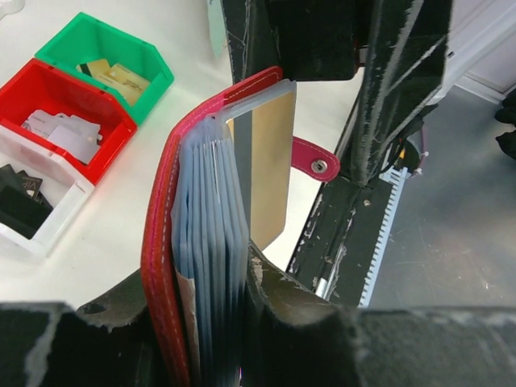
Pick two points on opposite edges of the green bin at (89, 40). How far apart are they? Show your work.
Physical span ≈ 18.4 cm
Opposite edges: (61, 29), (161, 95)
Span in the image = sqrt((161 - 61)^2 + (95 - 29)^2) = 120 px
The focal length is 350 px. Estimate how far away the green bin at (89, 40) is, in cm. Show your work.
Depth = focal length * physical span / span in the image = 350 * 18.4 / 120 = 53.7 cm
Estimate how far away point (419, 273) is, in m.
0.546
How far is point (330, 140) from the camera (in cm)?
63.2
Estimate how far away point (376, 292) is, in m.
0.522
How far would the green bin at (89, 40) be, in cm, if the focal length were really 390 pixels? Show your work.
Depth = focal length * physical span / span in the image = 390 * 18.4 / 120 = 59.8 cm
